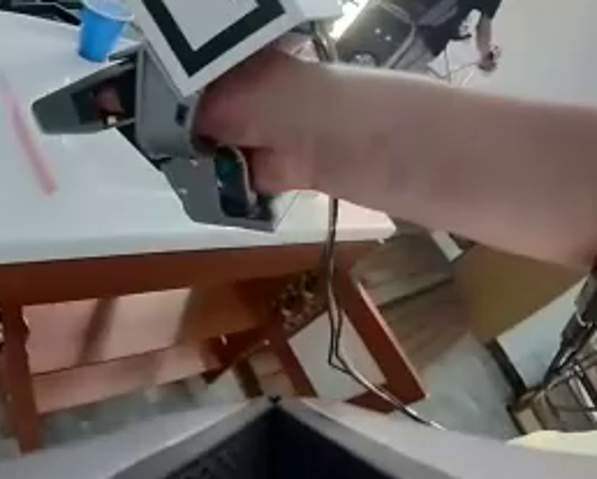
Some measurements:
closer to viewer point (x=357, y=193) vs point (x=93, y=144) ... point (x=357, y=193)
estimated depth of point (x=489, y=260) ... 223.5 cm
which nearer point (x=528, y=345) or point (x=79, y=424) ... point (x=79, y=424)
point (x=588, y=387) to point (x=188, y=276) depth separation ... 157.5 cm
